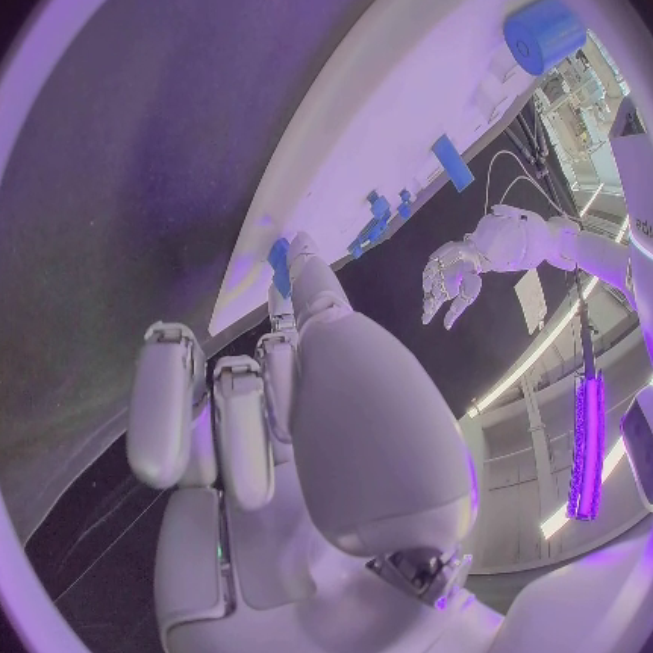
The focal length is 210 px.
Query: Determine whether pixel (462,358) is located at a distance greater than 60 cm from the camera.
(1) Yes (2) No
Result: (1)
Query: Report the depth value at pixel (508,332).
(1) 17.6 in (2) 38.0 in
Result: (2)
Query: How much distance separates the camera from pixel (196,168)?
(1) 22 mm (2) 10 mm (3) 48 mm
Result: (3)
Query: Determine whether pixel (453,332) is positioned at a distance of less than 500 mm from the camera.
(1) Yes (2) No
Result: (2)
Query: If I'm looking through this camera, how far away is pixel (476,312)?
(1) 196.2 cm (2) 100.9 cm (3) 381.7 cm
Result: (2)
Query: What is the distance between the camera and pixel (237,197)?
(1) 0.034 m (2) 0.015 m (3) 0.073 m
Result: (3)
